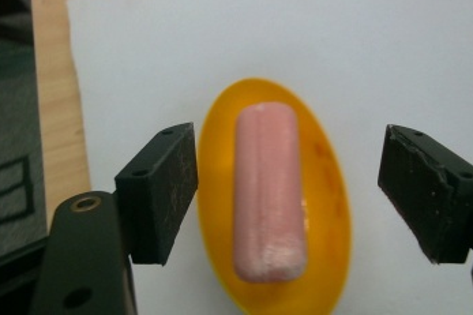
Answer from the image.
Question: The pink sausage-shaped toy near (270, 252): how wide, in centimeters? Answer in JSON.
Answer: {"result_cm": 3}

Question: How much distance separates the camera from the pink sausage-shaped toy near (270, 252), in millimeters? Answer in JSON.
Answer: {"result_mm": 107}

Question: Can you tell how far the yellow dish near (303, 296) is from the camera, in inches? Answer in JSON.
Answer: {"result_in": 5}

